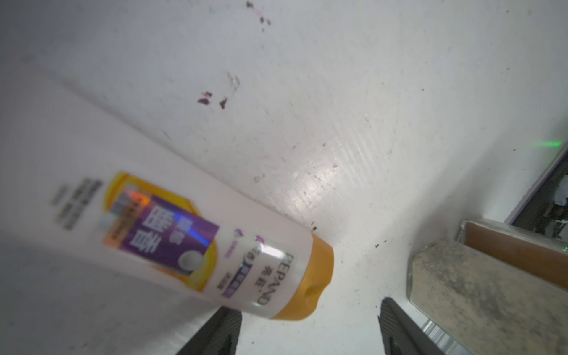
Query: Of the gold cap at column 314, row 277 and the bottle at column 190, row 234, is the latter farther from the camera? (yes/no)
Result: no
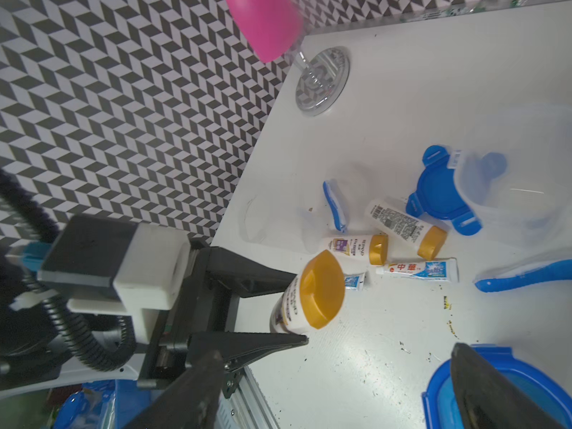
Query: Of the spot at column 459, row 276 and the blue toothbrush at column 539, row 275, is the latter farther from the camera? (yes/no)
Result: no
